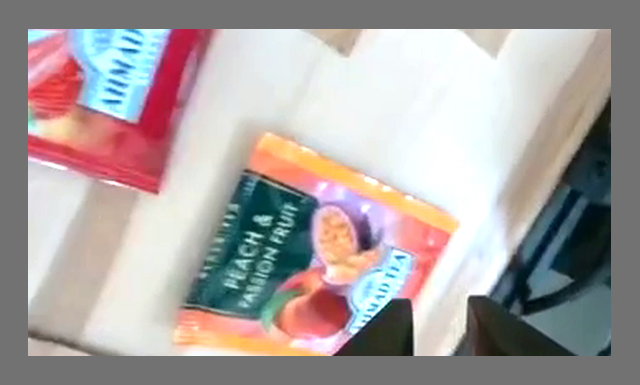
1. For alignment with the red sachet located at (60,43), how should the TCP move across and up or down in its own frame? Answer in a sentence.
In the plane at right angles to the fingers, the tool must move to align with the red sachet located at (60,43) by 82 mm to the left and 54 mm up.
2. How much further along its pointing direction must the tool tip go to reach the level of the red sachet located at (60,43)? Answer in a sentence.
Along the gripper's pointing direction, the red sachet located at (60,43) lies ahead of the fingertips by 25 mm.
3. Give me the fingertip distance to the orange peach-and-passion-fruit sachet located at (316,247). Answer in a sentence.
The gap from the gripper tips to the orange peach-and-passion-fruit sachet located at (316,247) is around 65 mm.
